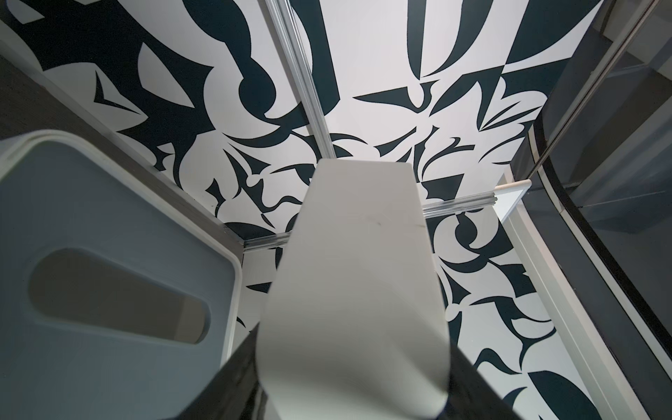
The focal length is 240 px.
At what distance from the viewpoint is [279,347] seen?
2.70 inches

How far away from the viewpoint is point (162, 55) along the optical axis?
394mm

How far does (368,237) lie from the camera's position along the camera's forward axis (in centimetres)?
9.4

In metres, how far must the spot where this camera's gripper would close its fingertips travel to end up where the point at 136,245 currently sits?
0.15

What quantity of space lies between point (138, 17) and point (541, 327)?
3.485 feet

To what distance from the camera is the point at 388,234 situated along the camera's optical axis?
9.5cm

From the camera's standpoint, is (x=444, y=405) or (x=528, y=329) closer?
(x=444, y=405)

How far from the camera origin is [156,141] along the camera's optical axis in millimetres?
529

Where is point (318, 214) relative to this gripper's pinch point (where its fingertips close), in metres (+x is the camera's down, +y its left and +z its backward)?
(-0.046, 0.010, -0.008)

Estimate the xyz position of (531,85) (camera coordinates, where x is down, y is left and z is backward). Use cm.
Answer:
(-23.4, -40.3, -50.1)

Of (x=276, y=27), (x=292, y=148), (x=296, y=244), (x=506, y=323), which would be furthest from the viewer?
(x=506, y=323)

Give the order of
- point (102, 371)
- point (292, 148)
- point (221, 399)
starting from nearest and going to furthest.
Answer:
point (221, 399)
point (102, 371)
point (292, 148)

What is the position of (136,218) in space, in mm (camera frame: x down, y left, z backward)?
(10, 135, -154)

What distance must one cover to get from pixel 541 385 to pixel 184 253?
0.82 metres

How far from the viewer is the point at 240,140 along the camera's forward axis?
0.56 m

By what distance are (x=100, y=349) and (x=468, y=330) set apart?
0.77 metres

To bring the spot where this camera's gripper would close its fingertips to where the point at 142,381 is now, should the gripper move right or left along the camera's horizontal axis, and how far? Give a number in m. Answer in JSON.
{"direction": "left", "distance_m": 0.116}

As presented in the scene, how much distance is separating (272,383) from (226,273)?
0.610ft

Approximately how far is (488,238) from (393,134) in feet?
1.60

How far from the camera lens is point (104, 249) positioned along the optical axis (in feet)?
0.43

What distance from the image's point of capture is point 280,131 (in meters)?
0.56

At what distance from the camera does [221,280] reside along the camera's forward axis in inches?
8.64

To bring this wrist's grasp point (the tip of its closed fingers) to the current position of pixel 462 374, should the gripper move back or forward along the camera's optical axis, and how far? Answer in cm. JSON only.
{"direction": "back", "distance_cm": 2.8}

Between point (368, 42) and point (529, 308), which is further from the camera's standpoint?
point (529, 308)

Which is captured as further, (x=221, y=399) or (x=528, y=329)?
(x=528, y=329)

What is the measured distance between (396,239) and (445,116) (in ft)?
1.76

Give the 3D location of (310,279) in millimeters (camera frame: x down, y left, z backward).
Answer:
(25, 11, -81)
